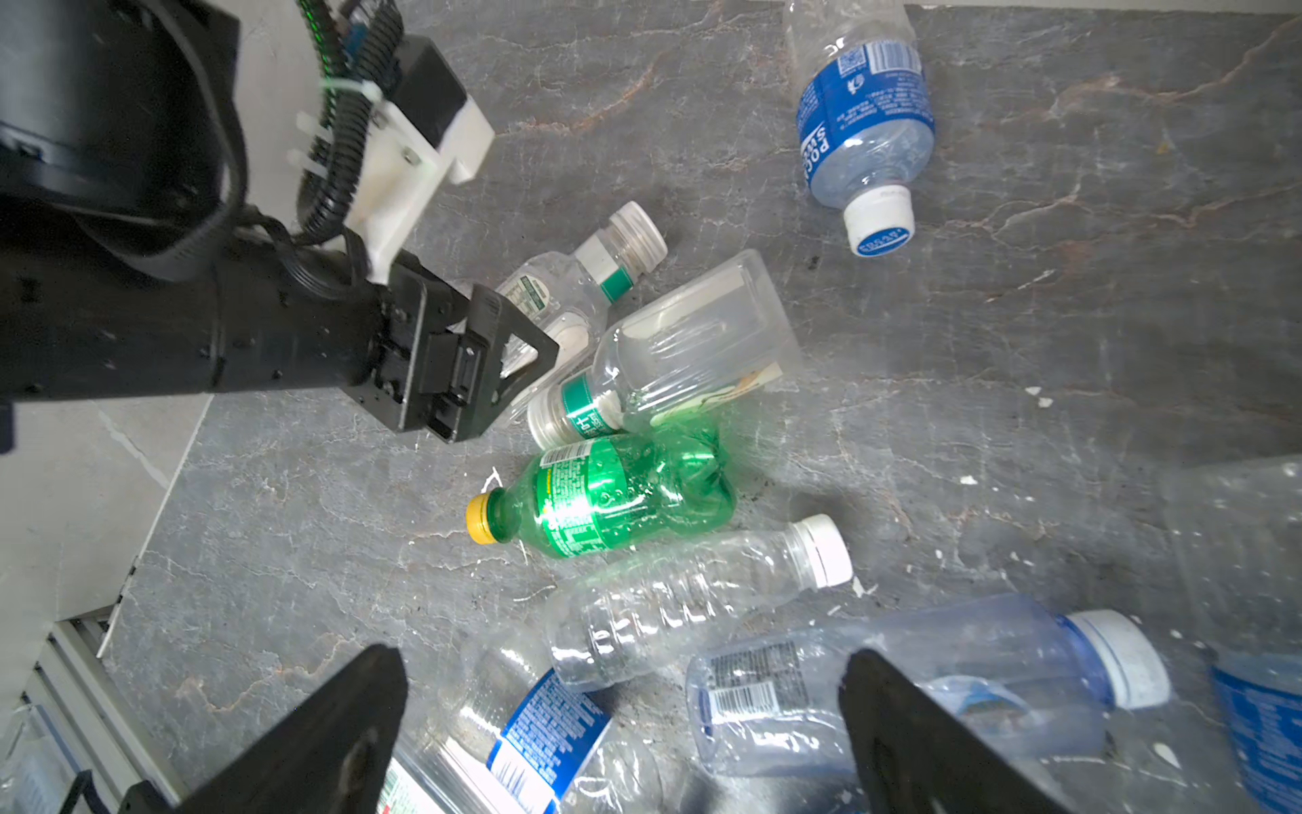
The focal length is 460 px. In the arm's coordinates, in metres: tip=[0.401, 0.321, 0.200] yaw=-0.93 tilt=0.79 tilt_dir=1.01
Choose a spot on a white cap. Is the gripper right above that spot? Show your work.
White cap: at (1132, 663)
Going straight down, the gripper lands at: (720, 587)
Gap right in the picture ≈ 0.154 m
Gap up in the picture ≈ -0.019 m
Picture right, in the arm's axes = (cos(yaw), sin(yaw)) = (cos(-0.93), sin(-0.93)) = (0.598, -0.802)
Picture up, in the arm's axes = (-sin(yaw), cos(yaw)) = (0.802, 0.598)
Move = gap right × picture right + gap up × picture up = 0.154 × (0.598, -0.802) + (-0.019) × (0.802, 0.598) = (0.077, -0.135) m
New position = tip + move = (0.401, 0.321) + (0.077, -0.135) = (0.478, 0.186) m
Length of the move = √(0.077² + (-0.135)²) = 0.155 m
Lined up (within 0.02 m)? 0.155 ≥ 0.02, so no
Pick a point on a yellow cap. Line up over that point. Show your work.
Yellow cap: at (477, 513)
Going straight down, the gripper lands at: (720, 587)
Gap right in the picture ≈ -0.143 m
Gap up in the picture ≈ 0.039 m
Picture right, in the arm's axes = (cos(yaw), sin(yaw)) = (cos(-0.93), sin(-0.93)) = (0.598, -0.802)
Picture up, in the arm's axes = (-sin(yaw), cos(yaw)) = (0.802, 0.598)
Move = gap right × picture right + gap up × picture up = -0.143 × (0.598, -0.802) + 0.039 × (0.802, 0.598) = (-0.054, 0.138) m
New position = tip + move = (0.401, 0.321) + (-0.054, 0.138) = (0.347, 0.459) m
Length of the move = √((-0.054)² + 0.138²) = 0.148 m
Lined up before the move (within 0.02 m)? 0.148 ≥ 0.02, so no
